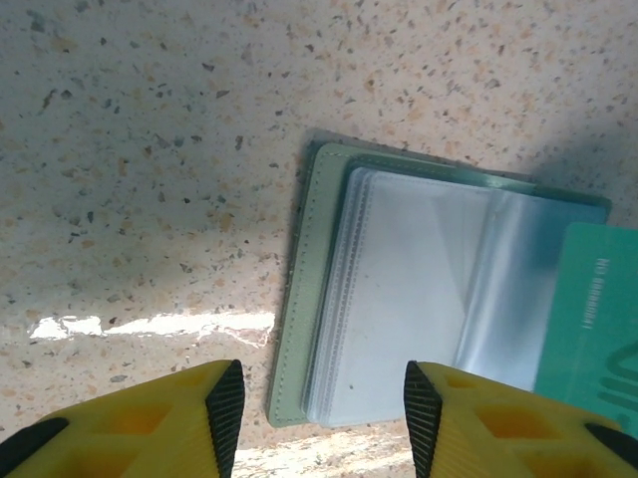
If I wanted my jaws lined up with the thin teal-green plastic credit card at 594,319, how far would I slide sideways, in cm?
It comes to 9.8cm to the right.
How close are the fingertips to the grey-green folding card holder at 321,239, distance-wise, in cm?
About 5.3cm.
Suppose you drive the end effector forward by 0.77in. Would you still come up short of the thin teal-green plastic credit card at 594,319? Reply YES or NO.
YES
